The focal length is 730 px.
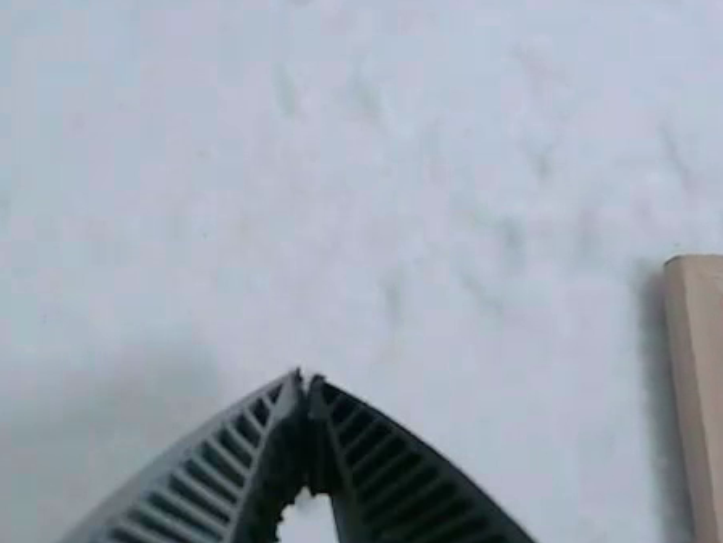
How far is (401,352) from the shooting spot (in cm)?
14.6

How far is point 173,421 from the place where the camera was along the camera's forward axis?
5.46 inches

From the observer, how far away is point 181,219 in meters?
0.15

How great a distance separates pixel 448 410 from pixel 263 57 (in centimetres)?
8.5

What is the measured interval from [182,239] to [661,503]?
0.350ft

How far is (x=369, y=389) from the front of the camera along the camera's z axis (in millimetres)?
144

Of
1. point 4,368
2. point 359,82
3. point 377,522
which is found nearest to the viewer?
point 377,522

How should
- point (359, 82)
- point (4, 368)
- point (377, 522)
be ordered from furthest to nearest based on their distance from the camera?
point (359, 82) > point (4, 368) > point (377, 522)

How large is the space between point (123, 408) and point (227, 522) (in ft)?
0.16

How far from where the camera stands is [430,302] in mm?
149

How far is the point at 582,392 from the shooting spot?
0.15m

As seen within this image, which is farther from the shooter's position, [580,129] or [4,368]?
[580,129]

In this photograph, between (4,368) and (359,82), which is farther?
(359,82)

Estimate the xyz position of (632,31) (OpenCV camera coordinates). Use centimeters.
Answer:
(6.1, -5.4, 16.8)

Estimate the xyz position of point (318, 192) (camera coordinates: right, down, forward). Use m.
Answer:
(-0.009, -0.017, 0.153)

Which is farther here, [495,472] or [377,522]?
[495,472]

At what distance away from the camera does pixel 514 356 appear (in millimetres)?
148

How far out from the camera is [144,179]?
5.90 inches

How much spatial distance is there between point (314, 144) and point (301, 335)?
0.135 feet

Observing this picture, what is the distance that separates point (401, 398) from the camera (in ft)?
0.47

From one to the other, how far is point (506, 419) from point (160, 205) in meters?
0.08

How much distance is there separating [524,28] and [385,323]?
0.07 meters

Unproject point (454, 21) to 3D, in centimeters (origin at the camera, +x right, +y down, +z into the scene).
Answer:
(2.1, -5.6, 16.5)
